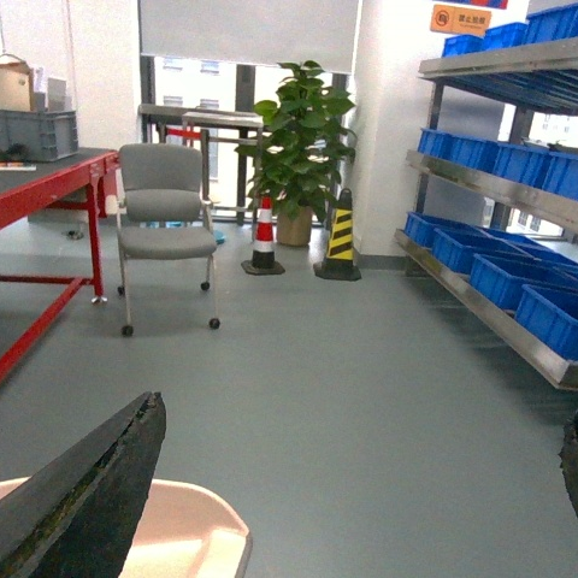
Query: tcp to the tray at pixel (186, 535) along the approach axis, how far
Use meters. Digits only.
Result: 0.081
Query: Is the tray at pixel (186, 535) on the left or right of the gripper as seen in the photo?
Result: left
